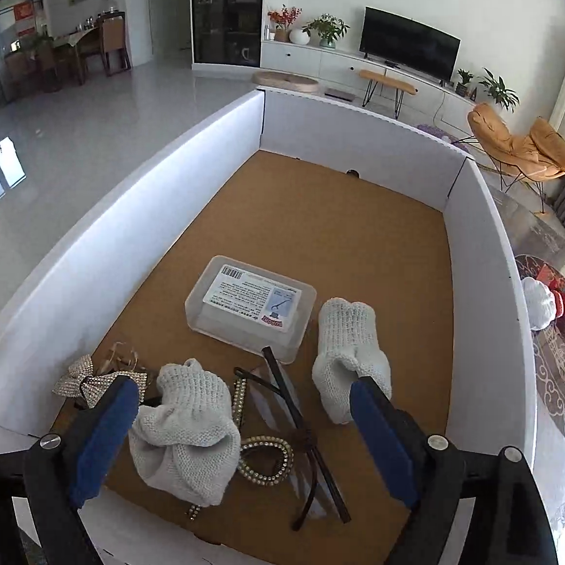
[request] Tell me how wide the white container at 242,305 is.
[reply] 0.065 m
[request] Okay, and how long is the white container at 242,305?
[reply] 0.092 m
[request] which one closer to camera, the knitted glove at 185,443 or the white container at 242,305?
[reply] the knitted glove
